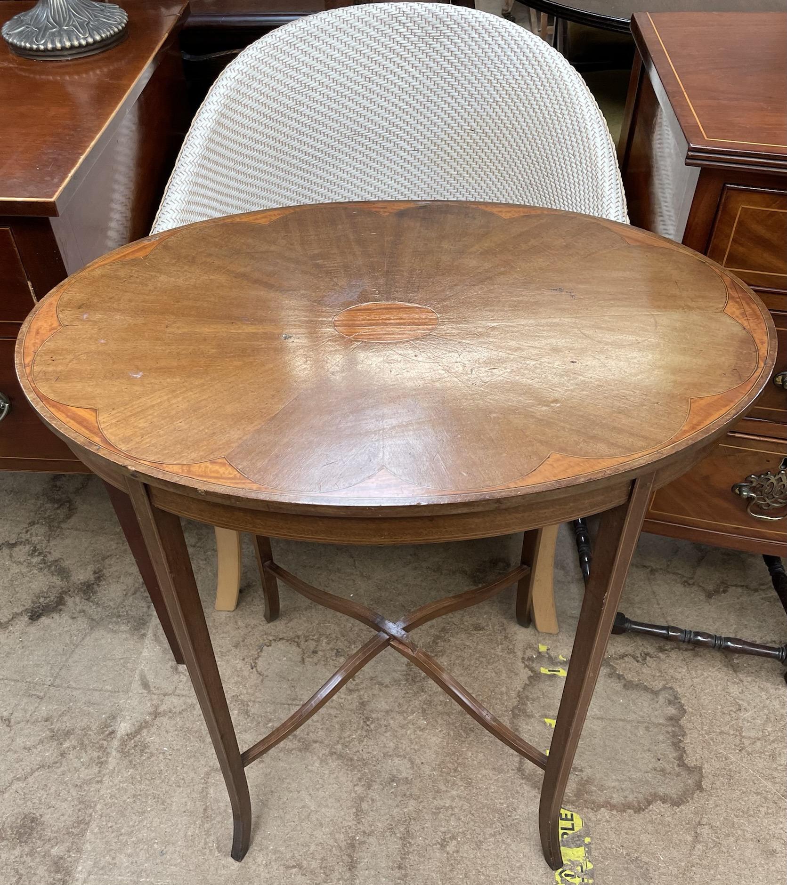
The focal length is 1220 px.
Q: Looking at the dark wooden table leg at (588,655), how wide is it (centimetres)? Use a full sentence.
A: Measured across, the dark wooden table leg at (588,655) comes to 3.5 cm.
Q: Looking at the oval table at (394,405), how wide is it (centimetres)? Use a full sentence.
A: Measured across, the oval table at (394,405) comes to 80.4 cm.
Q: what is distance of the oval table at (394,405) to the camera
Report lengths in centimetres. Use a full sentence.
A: The distance between the lens and the oval table at (394,405) is 129.3 cm.
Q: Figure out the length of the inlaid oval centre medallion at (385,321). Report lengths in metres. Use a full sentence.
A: Lengthwise, the inlaid oval centre medallion at (385,321) comes in at around 0.123 m.
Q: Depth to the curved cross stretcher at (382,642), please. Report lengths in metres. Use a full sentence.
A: The camera is separated from the curved cross stretcher at (382,642) by 1.685 m.
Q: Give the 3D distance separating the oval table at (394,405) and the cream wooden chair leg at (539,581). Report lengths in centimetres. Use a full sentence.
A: Taking depth into account, the oval table at (394,405) and the cream wooden chair leg at (539,581) are 68.8 cm apart.
